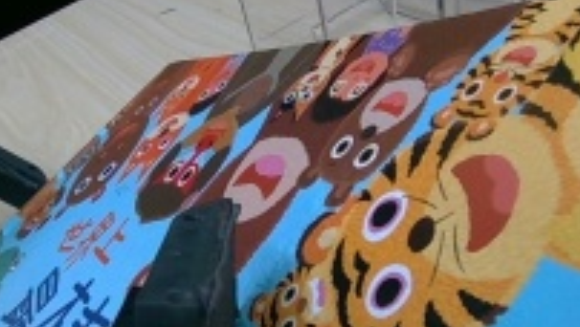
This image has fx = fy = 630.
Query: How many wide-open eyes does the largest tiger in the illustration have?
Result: Two eyes
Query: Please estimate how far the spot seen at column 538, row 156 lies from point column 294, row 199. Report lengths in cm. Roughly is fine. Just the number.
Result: 6
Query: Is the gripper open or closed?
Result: The gripper is open, as its dark fingers are apart.
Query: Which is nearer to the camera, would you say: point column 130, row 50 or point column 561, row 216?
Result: point column 561, row 216
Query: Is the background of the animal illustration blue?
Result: Yes
